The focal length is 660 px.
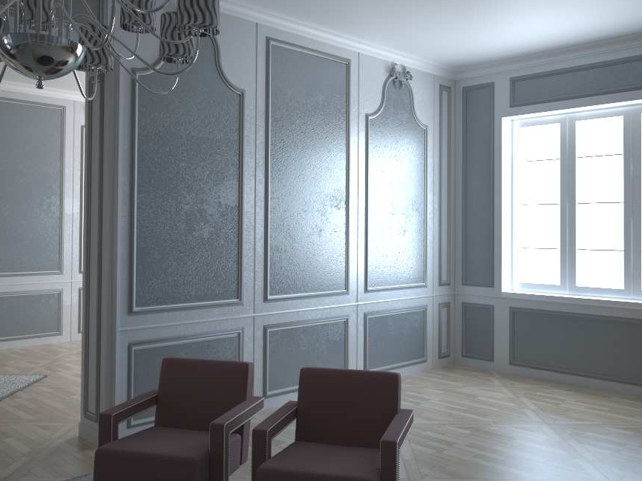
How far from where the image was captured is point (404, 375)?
5644 millimetres

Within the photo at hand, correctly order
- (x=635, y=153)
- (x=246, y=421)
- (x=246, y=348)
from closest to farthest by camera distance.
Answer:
(x=246, y=421)
(x=246, y=348)
(x=635, y=153)

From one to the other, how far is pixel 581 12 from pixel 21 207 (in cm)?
567

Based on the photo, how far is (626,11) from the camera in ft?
14.3

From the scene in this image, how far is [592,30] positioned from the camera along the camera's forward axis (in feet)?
15.7

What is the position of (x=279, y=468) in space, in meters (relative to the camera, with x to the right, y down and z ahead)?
(-0.15, 0.84, 2.45)

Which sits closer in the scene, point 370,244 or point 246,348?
point 246,348

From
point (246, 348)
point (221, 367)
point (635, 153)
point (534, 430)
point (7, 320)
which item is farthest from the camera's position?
point (7, 320)

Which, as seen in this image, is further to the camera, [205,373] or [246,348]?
[246,348]

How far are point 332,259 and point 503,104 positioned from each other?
2166 mm

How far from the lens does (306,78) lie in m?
4.80

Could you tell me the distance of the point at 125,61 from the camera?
3815 millimetres

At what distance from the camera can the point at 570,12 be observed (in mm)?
4399

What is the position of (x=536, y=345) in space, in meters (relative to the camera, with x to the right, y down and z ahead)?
(1.83, 0.89, 5.55)

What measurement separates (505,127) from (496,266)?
1.24 metres

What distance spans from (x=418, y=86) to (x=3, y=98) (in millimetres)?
4256

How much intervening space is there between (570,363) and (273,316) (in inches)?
98.9

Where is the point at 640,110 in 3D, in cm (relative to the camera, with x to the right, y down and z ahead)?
(251, -102, 506)

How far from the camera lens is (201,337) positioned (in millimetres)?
4205

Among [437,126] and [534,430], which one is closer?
[534,430]

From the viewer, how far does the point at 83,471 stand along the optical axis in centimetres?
344

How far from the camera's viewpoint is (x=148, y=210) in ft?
12.9

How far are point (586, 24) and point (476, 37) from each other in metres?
0.80
